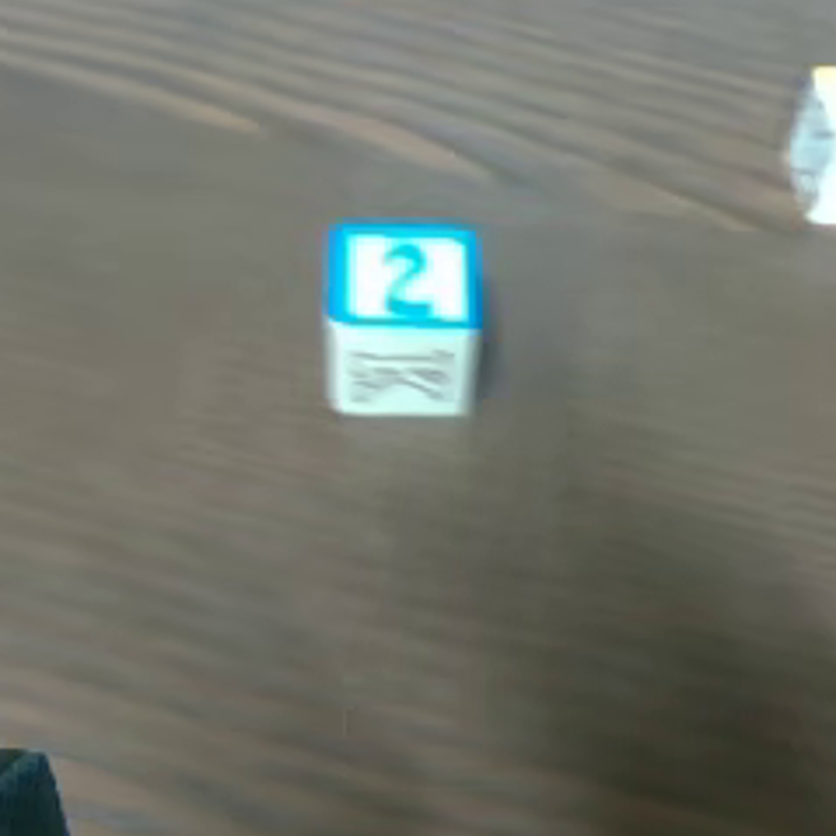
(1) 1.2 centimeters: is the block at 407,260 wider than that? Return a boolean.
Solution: true
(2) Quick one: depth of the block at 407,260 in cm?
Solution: 24.0 centimeters
